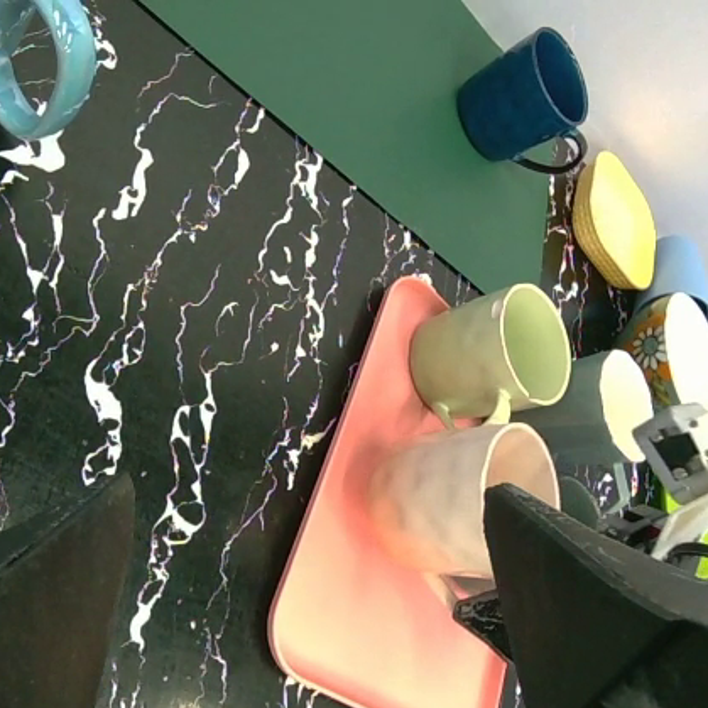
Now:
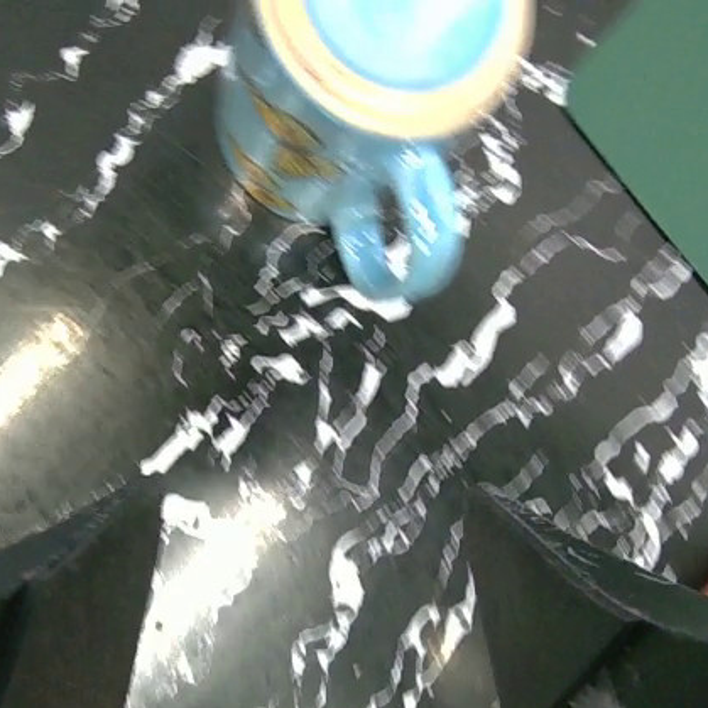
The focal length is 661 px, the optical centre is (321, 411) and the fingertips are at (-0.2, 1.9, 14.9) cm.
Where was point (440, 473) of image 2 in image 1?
[141, 290]
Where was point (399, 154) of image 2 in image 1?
out of view
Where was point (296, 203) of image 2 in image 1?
out of view
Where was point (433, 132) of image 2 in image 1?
out of view
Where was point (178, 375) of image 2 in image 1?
out of view
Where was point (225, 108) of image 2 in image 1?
out of view
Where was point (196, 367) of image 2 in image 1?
out of view
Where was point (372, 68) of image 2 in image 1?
out of view
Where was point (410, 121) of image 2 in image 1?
out of view
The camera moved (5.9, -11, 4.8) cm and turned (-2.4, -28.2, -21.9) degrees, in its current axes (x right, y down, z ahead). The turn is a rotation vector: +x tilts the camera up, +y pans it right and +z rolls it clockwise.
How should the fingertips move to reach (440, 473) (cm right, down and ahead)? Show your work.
Same point in image 1: (141, 290)
Lens distortion: small
With the camera's turn undone = (141, 290) rotated by (2.4, 28.2, 21.9) degrees = (531, 264)
Disparity in y = 264 - 473 = -209 px
Pixels from centre = 264 - 411 = -147 px
Depth = (focal length × move down - pixels from centre × move ahead) / disparity = (661 × (-11) - (-147) × 4.8) / (-209) = (-7271 - (-705.6)) / (-209) = -6565.4 / (-209) = 31.4 cm
Right of the camera = (x - centre x) × depth / focal length = (440 - 321) × 31.4 / 661 = 5.7 cm
Down from the camera = (y - centre y) × depth / focal length = (473 - 411) × 31.4 / 661 = 2.9 cm
Offset = (right, down, depth) - fingertips = (5.7, 2.9, 31.4) - (-0.2, 1.9, 14.9) = (5.9, 1.0, 16.5) cm
Would closing now pinch that exact spot? no
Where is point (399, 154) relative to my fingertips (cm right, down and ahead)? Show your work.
Same point in image 1: out of view, so can't triangulate
Depth by eye ≈ 19.6 cm
Right of the camera = (x - centre x) × depth / focal length = (399 - 321) × 19.6 / 661 = 2.3 cm
Down from the camera = (y - centre y) × depth / focal length = (154 - 411) × 19.6 / 661 = -7.6 cm
Offset = (right, down, depth) - fingertips = (2.3, -7.6, 19.6) - (-0.2, 1.9, 14.9) = (2.5, -9.5, 4.7) cm
Would closing now pinch that exact spot? no
